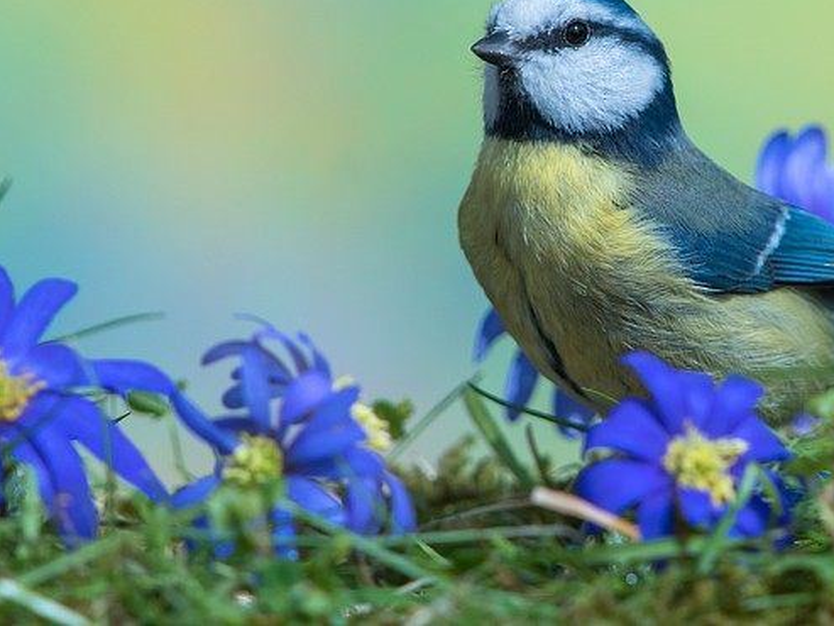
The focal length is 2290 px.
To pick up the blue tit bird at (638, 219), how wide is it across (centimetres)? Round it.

My estimate is 4 centimetres.

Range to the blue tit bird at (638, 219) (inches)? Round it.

It's about 15 inches away.

